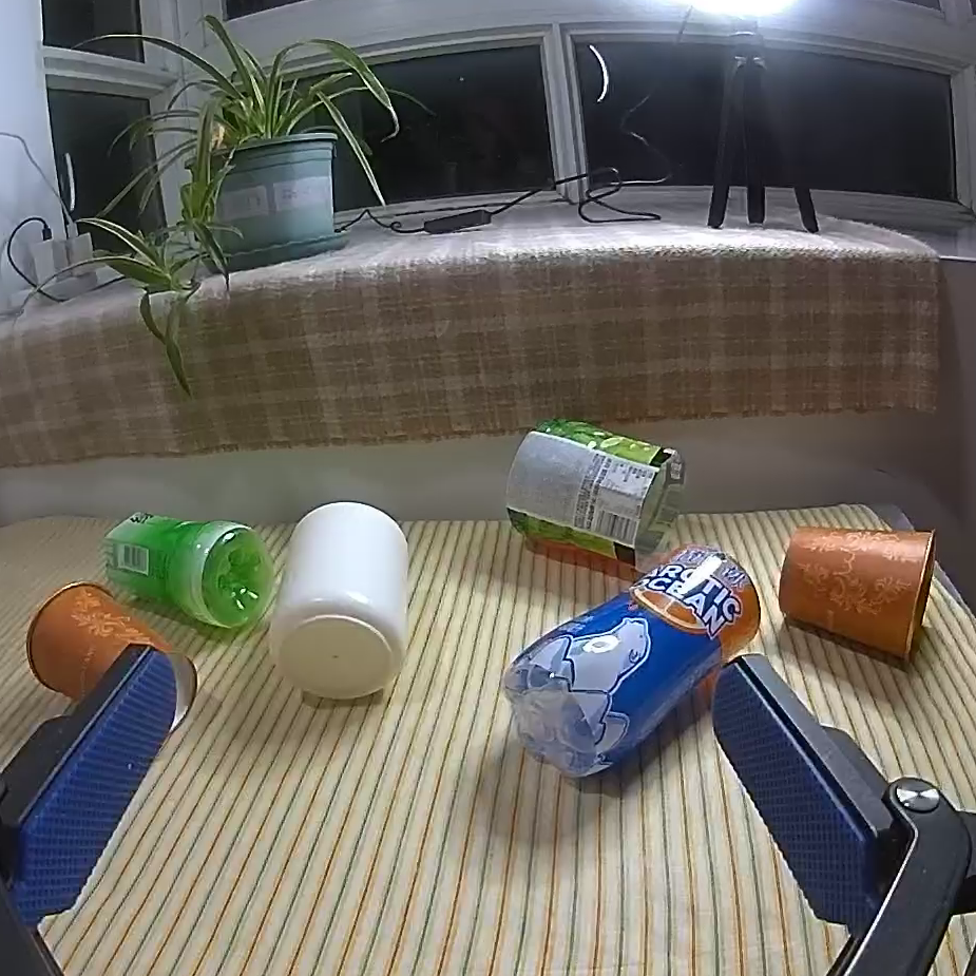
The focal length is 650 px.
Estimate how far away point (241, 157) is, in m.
0.540
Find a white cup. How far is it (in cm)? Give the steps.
Position in the image: (337, 629)
Edge pixels: (278, 589), (406, 611)
Size in pixels = √((406 - 278)² + (611 - 589)²) = 130 px
True size ≈ 6.8 cm
Depth = focal length · true size / size in pixels = 650 · 6.8 / 130 = 34.0 cm
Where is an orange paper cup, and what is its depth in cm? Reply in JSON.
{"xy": [864, 586], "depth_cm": 29.0}
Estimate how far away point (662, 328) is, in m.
0.449
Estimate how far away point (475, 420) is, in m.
0.497
